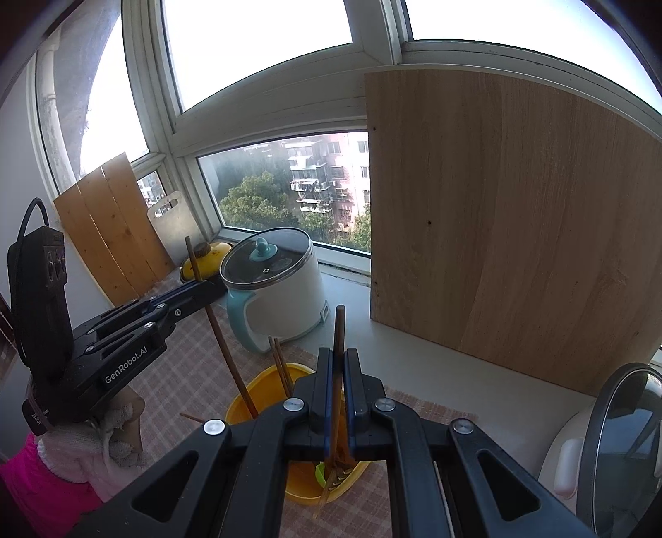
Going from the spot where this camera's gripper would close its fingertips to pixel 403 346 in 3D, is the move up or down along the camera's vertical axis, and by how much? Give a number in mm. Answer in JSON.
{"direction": "down", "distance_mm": 64}

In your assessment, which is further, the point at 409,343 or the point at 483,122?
the point at 409,343

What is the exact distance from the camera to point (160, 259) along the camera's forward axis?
70.3 centimetres

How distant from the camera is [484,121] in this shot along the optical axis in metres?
0.20

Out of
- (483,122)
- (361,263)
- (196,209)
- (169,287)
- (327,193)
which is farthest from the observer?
(196,209)

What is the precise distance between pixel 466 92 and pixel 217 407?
58.0 centimetres

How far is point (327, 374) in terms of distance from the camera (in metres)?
0.10

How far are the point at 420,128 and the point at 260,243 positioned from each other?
0.29m

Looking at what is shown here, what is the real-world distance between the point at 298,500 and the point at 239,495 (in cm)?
17.3

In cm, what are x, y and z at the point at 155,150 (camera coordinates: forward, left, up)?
(59.7, 58.8, 45.5)

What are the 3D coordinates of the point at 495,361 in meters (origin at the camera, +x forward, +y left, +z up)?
(0.350, -0.270, -0.123)

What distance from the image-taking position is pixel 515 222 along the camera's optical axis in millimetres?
240

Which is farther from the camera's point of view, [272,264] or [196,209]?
[196,209]

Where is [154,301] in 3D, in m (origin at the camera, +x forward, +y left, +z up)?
(0.159, 0.136, -0.011)

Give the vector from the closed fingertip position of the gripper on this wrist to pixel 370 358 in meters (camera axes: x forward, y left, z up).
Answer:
(0.285, -0.061, -0.081)

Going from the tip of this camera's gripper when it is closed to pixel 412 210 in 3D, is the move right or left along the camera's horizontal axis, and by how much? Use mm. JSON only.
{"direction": "right", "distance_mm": 105}

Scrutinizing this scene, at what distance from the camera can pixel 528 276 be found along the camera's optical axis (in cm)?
25.8

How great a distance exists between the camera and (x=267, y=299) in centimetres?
38.2

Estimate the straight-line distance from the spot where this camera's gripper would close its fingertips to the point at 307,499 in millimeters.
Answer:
142

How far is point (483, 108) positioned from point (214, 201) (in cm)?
84.0

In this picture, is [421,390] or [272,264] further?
[272,264]

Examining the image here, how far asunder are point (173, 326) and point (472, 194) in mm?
329

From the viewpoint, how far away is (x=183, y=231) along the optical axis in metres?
0.75

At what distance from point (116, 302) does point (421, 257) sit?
33.93 inches

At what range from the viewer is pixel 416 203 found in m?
0.31

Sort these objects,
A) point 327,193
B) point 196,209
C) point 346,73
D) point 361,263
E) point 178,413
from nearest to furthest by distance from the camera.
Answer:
point 346,73 → point 178,413 → point 327,193 → point 361,263 → point 196,209

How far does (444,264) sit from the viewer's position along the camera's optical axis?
330 mm
